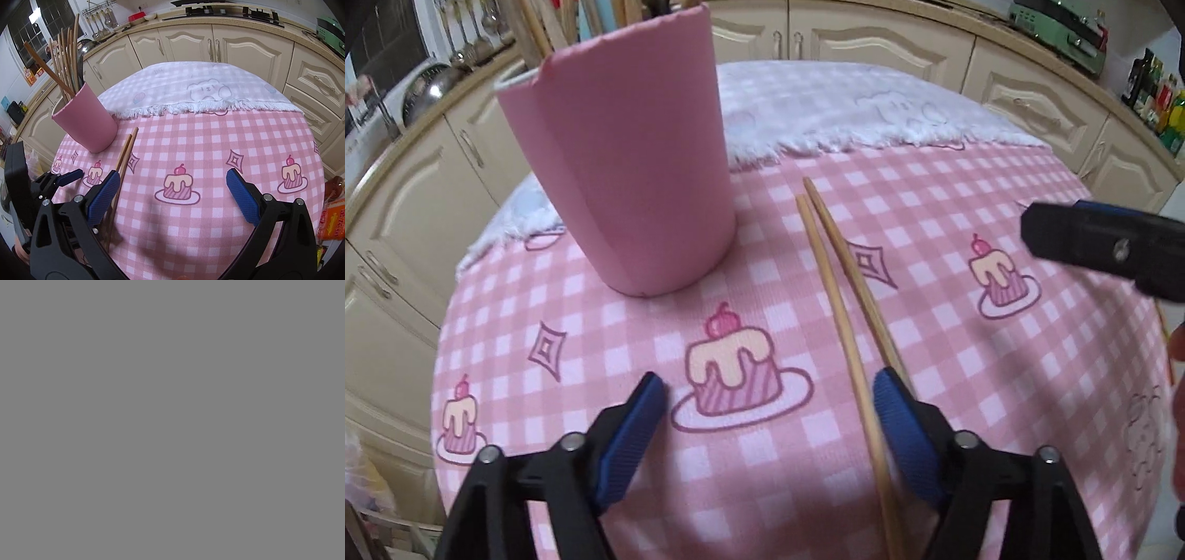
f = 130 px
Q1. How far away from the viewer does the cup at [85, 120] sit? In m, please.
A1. The cup at [85, 120] sits about 0.170m away.

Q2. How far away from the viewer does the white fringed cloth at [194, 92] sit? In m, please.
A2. The white fringed cloth at [194, 92] sits about 0.239m away.

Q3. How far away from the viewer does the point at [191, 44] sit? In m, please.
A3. The point at [191, 44] sits about 0.666m away.

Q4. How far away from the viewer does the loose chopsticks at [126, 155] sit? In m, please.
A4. The loose chopsticks at [126, 155] sits about 0.199m away.

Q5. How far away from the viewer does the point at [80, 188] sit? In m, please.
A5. The point at [80, 188] sits about 0.181m away.

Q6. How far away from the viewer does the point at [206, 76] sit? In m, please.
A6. The point at [206, 76] sits about 0.266m away.

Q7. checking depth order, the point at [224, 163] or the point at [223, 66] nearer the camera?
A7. The point at [224, 163].

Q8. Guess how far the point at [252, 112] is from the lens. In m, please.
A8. Roughly 0.187m from the viewpoint.

